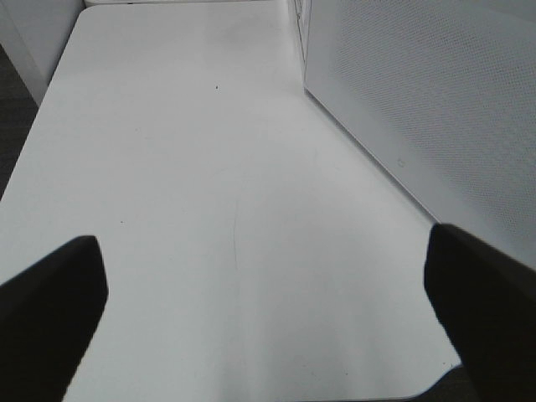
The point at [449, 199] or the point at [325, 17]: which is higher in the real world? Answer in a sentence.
The one that's higher is the point at [325, 17].

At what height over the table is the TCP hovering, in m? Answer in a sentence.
The tool tip's height over the table is 0.247 m.

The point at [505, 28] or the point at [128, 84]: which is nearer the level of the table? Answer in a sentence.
The one that's lower is the point at [128, 84].

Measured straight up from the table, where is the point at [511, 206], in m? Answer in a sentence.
Measured up from the table, the point at [511, 206] is at 0.097 m.

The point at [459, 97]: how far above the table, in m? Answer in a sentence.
Measured up from the table, the point at [459, 97] is at 0.146 m.

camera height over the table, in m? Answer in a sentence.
The lens's height over the table is 0.361 m.

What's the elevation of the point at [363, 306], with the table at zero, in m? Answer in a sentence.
The point at [363, 306] is 0.000 m above the table.

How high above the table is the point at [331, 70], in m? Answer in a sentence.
The point at [331, 70] is 0.071 m above the table.

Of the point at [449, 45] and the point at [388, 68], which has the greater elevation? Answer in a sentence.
Of the point at [449, 45] and the point at [388, 68], the point at [449, 45] is higher.

